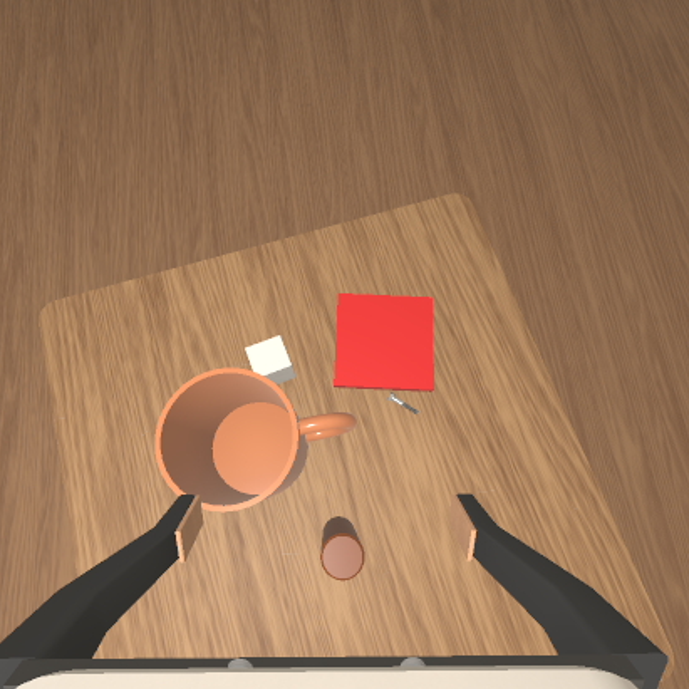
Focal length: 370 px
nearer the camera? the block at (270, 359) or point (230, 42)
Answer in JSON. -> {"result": "block at (270, 359)"}
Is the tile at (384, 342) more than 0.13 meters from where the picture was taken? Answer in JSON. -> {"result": true}
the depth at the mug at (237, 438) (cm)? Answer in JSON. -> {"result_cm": 28.4}
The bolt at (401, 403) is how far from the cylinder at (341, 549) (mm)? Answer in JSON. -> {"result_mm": 132}
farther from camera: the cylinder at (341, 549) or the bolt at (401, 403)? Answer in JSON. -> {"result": "bolt"}
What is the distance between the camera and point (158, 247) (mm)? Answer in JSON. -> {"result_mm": 345}
